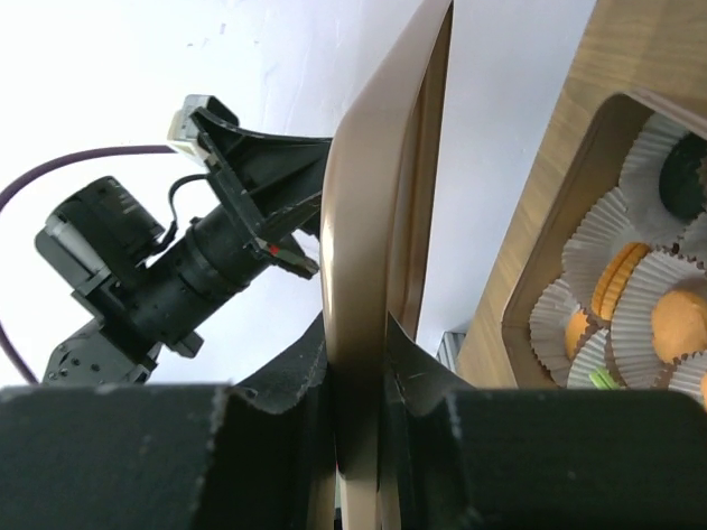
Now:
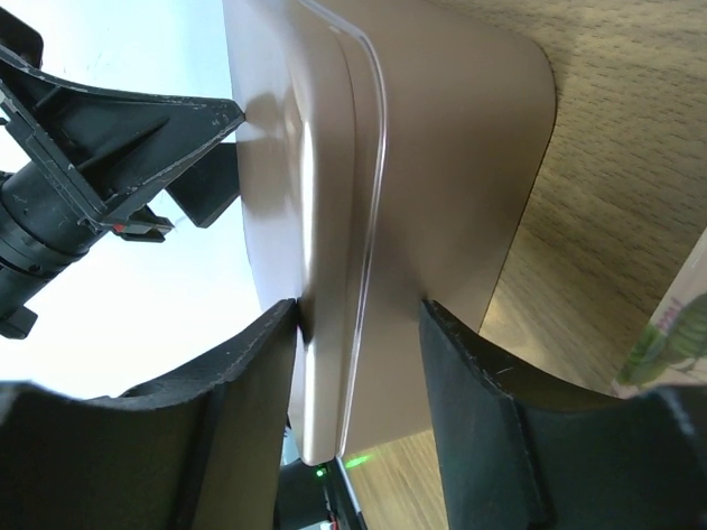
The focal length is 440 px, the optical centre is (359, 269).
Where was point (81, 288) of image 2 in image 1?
[289, 290]
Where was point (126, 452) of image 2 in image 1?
on the gripper
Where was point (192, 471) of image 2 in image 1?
on the gripper
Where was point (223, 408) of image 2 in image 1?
on the gripper
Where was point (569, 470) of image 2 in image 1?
on the gripper
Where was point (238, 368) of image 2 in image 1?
on the gripper
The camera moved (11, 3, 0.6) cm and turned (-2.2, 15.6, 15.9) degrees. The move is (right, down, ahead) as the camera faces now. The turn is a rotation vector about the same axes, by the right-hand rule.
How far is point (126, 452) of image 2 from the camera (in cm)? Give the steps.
In image 1: it moves with the camera, so can't triangulate
Depth by eye ≈ 4.5 cm
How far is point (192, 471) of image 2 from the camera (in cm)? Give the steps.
In image 1: it moves with the camera, so can't triangulate
Depth by eye ≈ 6.4 cm
